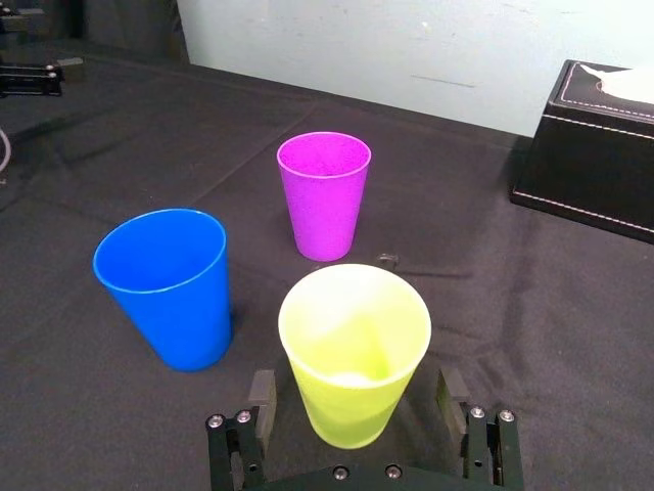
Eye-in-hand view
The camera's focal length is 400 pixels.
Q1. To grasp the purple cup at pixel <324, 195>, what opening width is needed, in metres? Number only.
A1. 0.053

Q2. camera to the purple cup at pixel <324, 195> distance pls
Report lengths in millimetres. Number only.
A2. 259

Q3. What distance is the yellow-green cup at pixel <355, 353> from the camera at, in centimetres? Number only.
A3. 22.5

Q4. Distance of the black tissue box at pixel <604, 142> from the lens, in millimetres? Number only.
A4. 305

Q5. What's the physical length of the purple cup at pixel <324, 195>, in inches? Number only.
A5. 3.7

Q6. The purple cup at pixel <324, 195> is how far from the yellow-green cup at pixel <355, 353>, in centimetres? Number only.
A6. 10.1

